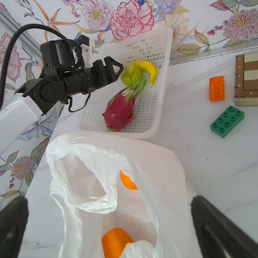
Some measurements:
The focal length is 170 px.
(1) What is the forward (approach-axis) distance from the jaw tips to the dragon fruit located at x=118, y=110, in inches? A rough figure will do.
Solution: ~15 in
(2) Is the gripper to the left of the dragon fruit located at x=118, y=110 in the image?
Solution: Yes
